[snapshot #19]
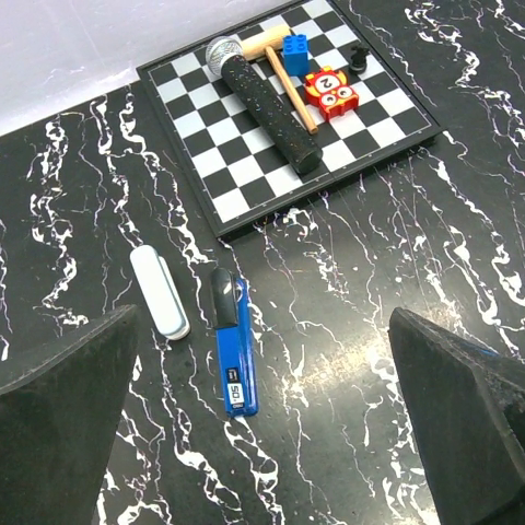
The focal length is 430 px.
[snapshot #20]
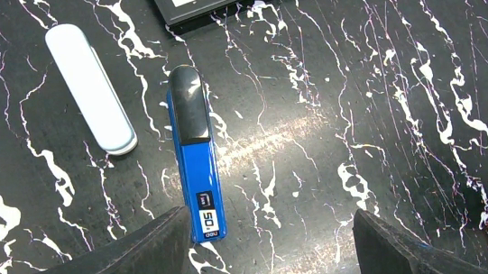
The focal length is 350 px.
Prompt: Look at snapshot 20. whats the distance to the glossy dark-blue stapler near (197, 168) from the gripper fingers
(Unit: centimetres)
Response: 15.3 cm

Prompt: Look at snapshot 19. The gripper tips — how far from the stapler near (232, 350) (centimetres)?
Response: 28.5 cm

